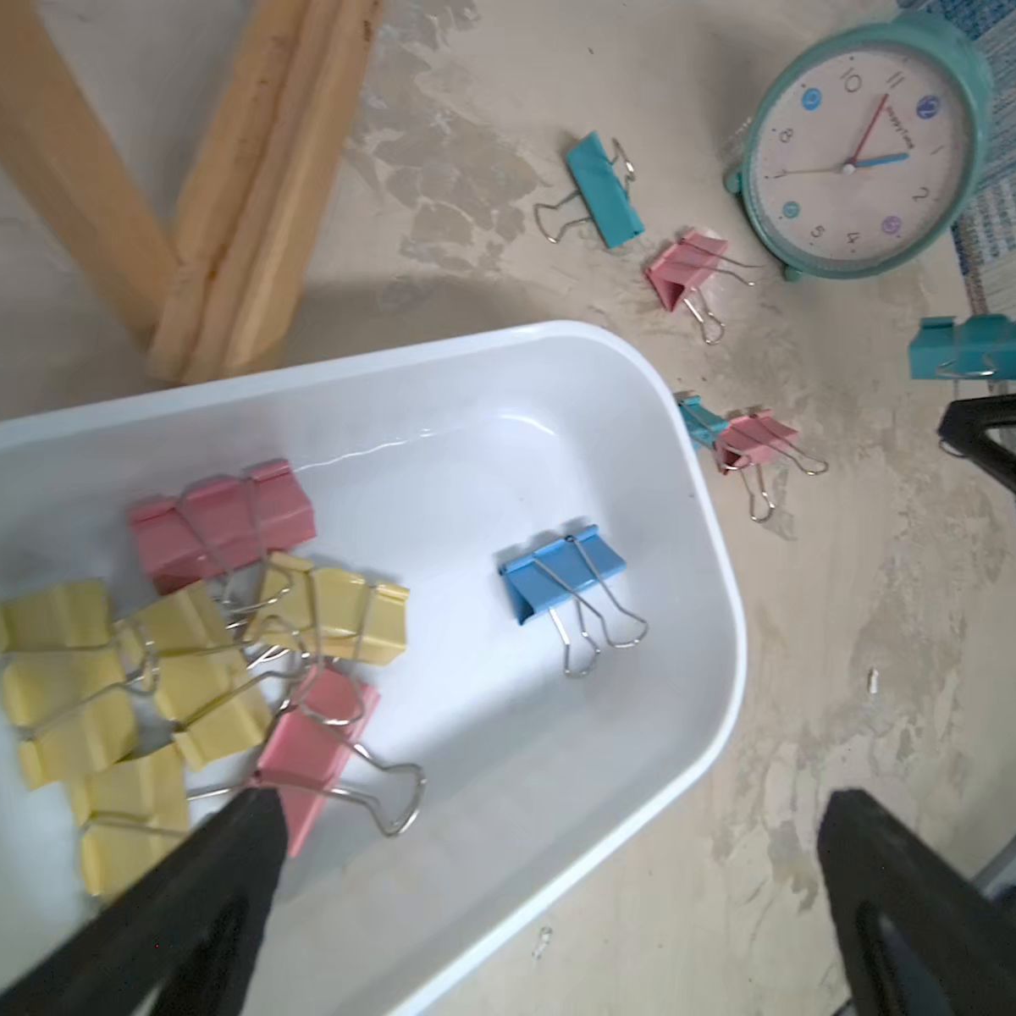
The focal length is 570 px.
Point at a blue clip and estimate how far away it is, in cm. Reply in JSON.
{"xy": [599, 188], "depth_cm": 29.4}
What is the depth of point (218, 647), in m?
0.176
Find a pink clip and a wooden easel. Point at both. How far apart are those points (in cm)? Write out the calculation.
Pink clip: at (210, 531), depth ~ 18.4 cm
Wooden easel: at (199, 284), depth ~ 16.2 cm
Offset across the image ~ 6.8 cm
Depth offset = 18.4 - 16.2 = 2.2 cm
Total distance = sqrt(offset across the image**2 + depth offset**2) = sqrt(6.8**2 + 2.2**2) = 7.1 cm
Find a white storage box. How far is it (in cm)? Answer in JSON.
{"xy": [459, 446], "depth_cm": 24.3}
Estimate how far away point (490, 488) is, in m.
0.247
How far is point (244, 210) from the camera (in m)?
0.170
